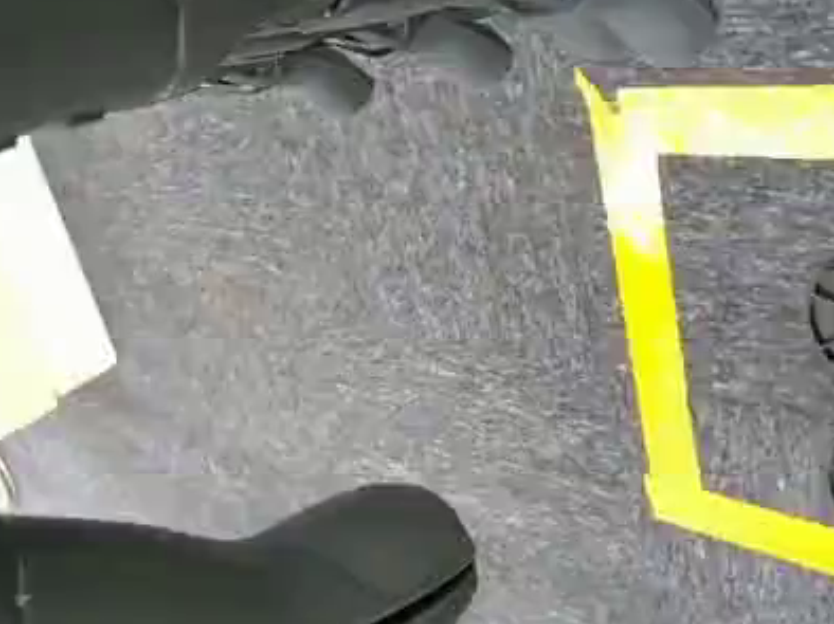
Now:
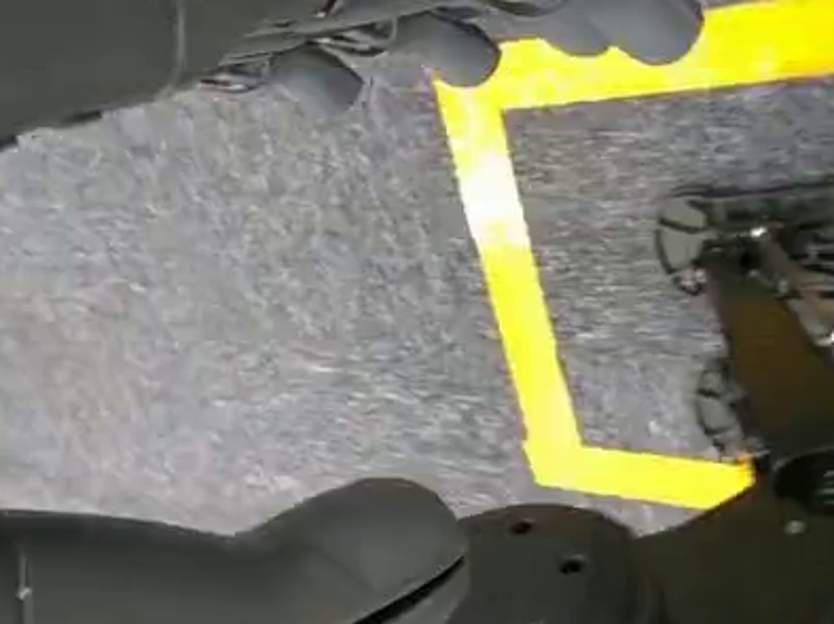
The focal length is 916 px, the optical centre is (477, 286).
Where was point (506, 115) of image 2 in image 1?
[663, 159]
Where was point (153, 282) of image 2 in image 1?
[288, 265]
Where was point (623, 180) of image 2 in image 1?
[780, 241]
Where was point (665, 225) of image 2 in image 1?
[822, 294]
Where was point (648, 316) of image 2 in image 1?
[791, 378]
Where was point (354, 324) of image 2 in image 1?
[483, 336]
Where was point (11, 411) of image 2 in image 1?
[147, 361]
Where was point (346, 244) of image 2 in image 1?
[482, 259]
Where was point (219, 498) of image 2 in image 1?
[333, 473]
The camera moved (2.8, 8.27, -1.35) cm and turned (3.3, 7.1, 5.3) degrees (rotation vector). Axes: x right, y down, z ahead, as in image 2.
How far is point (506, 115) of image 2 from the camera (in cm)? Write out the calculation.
Match in image 1: (663, 159)
Lens distortion: small
Corrected for the turn = (663, 159) rotated by (-3.3, -7.1, -5.3) degrees = (537, 203)
Shift in y = 203 - 115 = 88 px
Pixels from centre = 203 - 286 = -83 px
Depth = (focal length * move down - pixels from centre * move ahead) / shift = (916 * 8.27 - (-83) * (-1.35)) / 88 = (7575.32 - 112.05) / 88 = 7463.27 / 88 = 84.8 cm
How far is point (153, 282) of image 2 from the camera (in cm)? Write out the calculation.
Match in image 1: (288, 265)
Lens distortion: small
Corrected for the turn = (288, 265) rotated by (-3.3, -7.1, -5.3) degrees = (167, 342)
Shift in y = 342 - 282 = 60 px
Pixels from centre = 342 - 286 = 56 px
Depth = (focal length * move down - pixels from centre * move ahead) / shift = (916 * 8.27 - 56 * (-1.35)) / 60 = (7575.32 - (-75.6)) / 60 = 7650.92 / 60 = 127.5 cm
